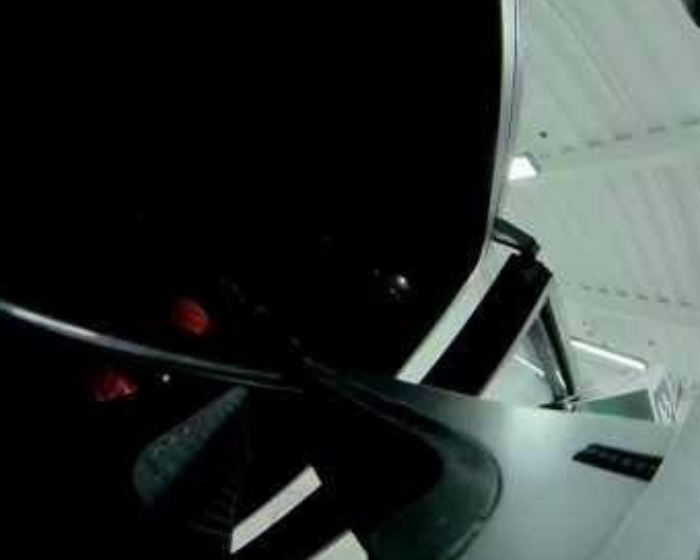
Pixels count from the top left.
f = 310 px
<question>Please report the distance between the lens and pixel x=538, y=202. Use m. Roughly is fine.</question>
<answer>2.67 metres</answer>
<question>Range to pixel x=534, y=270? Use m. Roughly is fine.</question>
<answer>0.27 metres</answer>
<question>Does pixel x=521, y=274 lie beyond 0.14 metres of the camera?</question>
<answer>Yes</answer>
